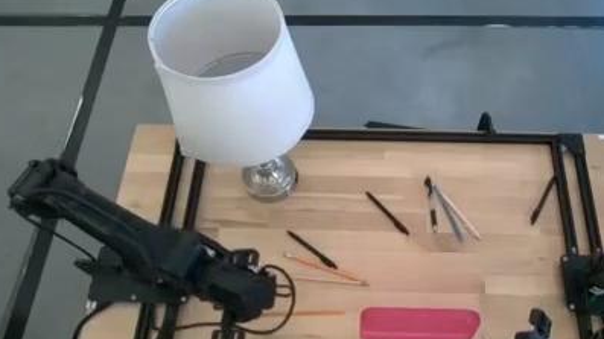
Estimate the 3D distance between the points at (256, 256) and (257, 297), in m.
0.154
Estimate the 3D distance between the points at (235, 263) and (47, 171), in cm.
31.6
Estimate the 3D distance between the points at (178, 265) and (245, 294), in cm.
10.0
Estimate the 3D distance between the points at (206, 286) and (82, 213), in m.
0.193
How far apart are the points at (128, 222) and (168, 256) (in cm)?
7.5
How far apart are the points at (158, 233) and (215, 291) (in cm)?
11.4
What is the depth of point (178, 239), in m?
0.678
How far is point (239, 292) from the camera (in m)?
0.681
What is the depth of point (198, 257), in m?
0.689
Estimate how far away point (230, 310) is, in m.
0.809
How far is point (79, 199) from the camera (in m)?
0.667
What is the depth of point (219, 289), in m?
0.705
